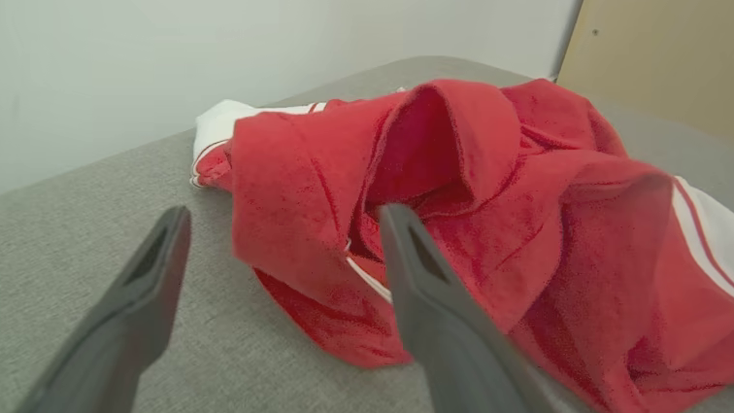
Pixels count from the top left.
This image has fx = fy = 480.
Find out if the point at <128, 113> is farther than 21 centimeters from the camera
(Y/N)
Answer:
Y.
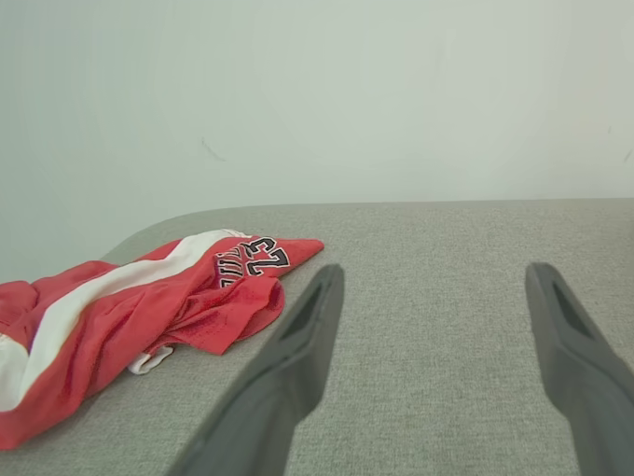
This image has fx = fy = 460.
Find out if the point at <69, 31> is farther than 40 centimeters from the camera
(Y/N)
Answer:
Y.
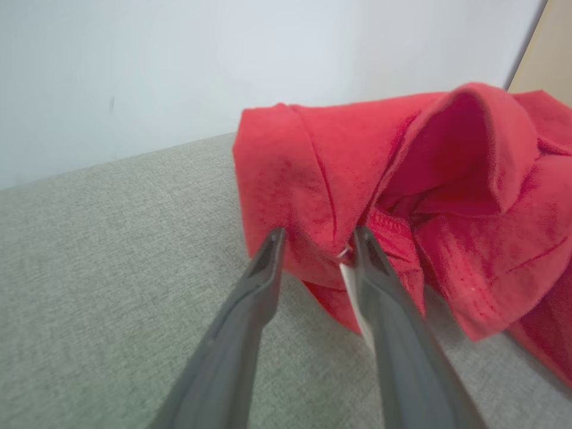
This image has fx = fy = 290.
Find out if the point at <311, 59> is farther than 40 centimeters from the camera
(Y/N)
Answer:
Y.
